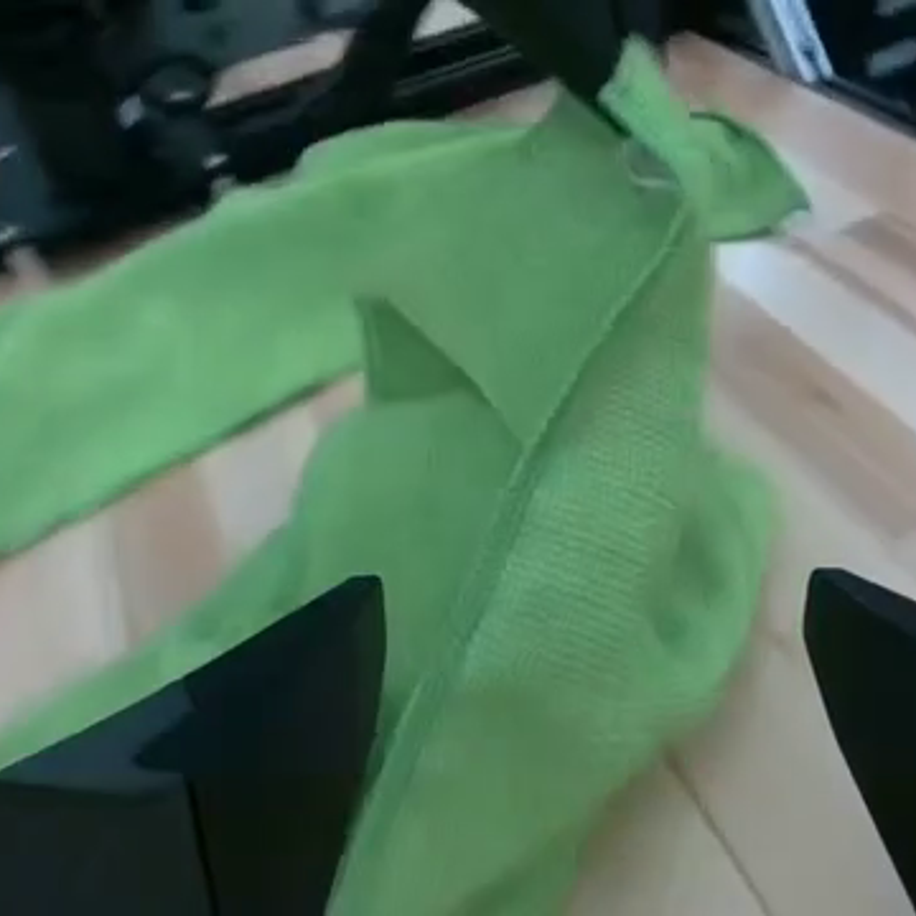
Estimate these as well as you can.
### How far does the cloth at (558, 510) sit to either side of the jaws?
Best guess: 0.2 centimeters left.

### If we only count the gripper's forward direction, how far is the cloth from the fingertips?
Something like 4.1 centimeters.

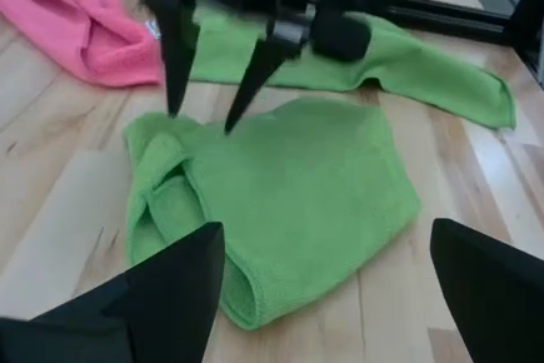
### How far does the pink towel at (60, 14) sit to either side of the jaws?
Best guess: 25.3 centimeters left.

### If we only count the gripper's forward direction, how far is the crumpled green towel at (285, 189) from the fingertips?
Something like 18.1 centimeters.

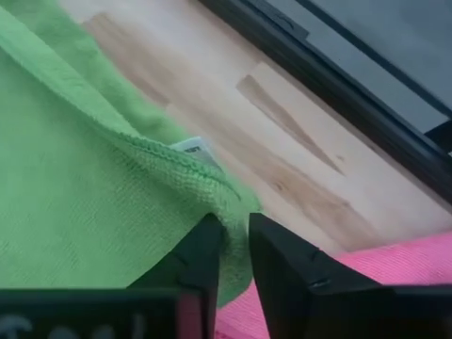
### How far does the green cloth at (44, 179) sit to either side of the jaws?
Best guess: 9.9 centimeters left.

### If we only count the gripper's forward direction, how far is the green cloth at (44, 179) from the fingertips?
Something like 5.9 centimeters.

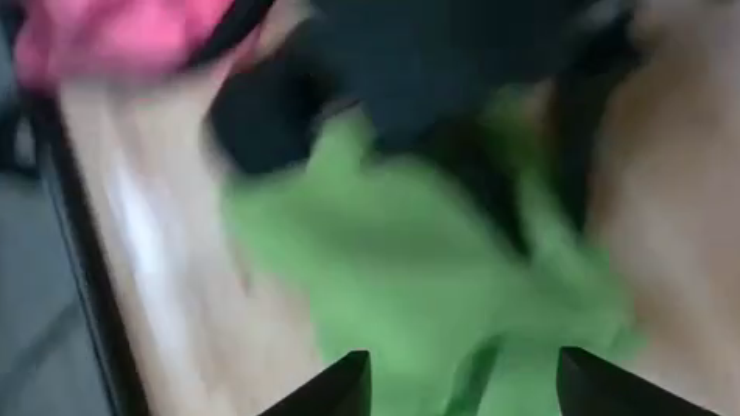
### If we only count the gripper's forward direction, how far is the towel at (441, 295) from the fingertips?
Something like 12.0 centimeters.

